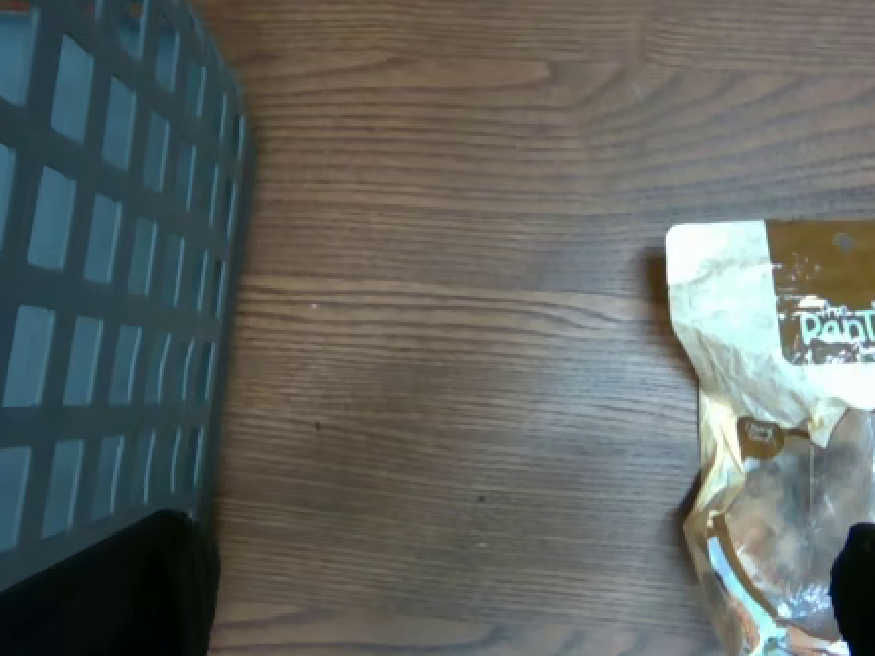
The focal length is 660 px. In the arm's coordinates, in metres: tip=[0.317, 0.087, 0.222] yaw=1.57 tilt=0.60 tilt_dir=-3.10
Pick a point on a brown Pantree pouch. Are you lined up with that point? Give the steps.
Brown Pantree pouch: pixel (825, 308)
Going straight down, the gripper lands at: (530, 457)
Gap right in the picture ≈ 0.124 m
Gap up in the picture ≈ 0.065 m
Picture right, in the arm's axes = (cos(yaw), sin(yaw)) = (cos(1.57), sin(1.57)) = (0.001, 1.000)
Picture up, in the arm's axes = (-sin(yaw), cos(yaw)) = (-1.000, 0.001)
Move = gap right × picture right + gap up × picture up = 0.124 × (0.001, 1.000) + 0.065 × (-1.000, 0.001) = (-0.065, 0.124) m
Target = tip + move = (0.317, 0.087) + (-0.065, 0.124) = (0.252, 0.211) m
Distance to move = √((-0.065)² + 0.124²) = 0.140 m
Lined up (within 0.02 m)? 0.140 ≥ 0.02, so no
